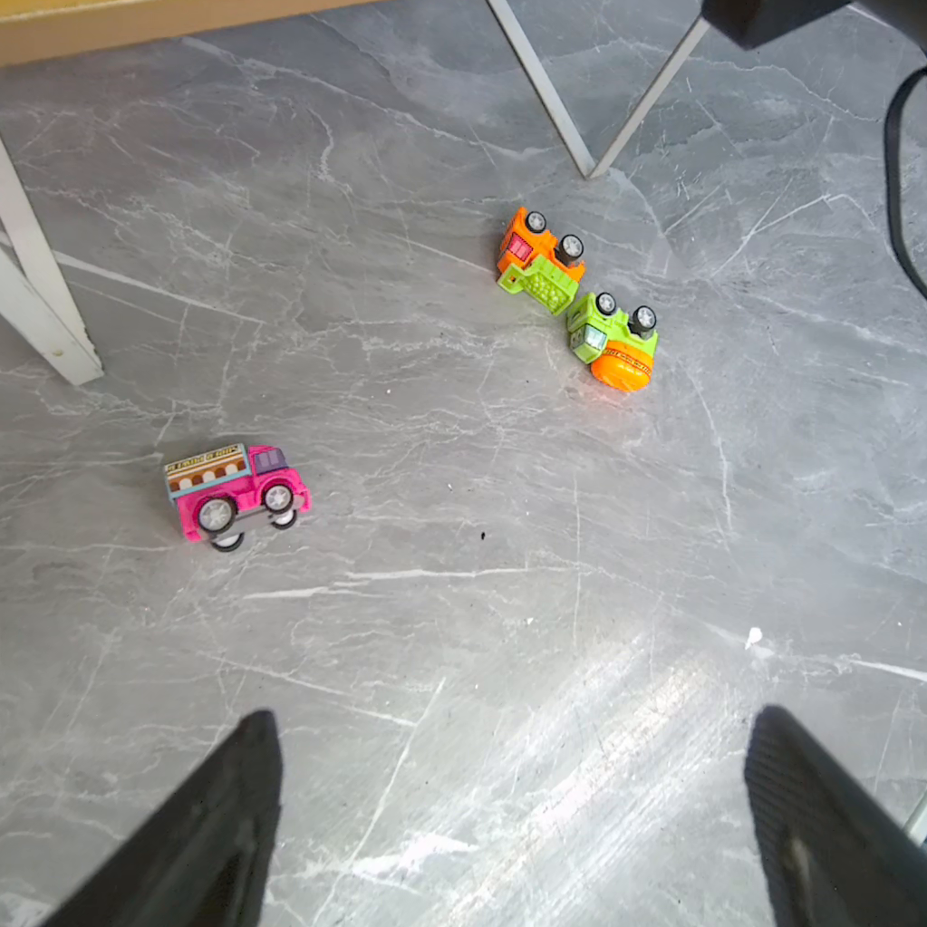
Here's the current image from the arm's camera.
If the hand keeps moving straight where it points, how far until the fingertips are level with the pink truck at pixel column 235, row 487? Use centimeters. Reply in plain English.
Looks like 13.9 cm.
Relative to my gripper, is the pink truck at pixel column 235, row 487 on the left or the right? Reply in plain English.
Left.
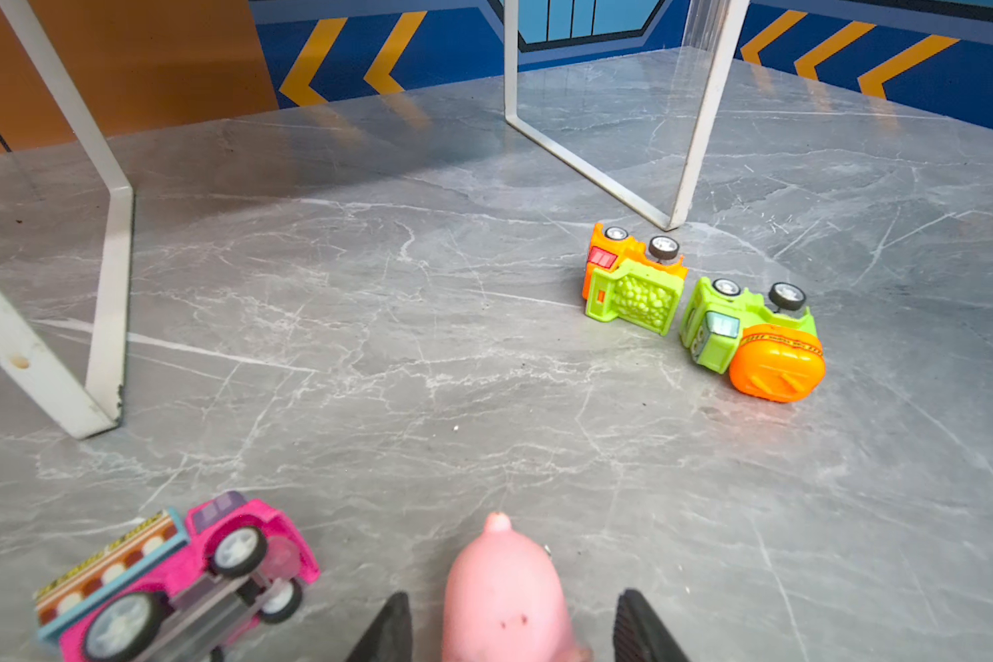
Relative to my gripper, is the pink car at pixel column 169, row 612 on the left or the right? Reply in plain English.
Left.
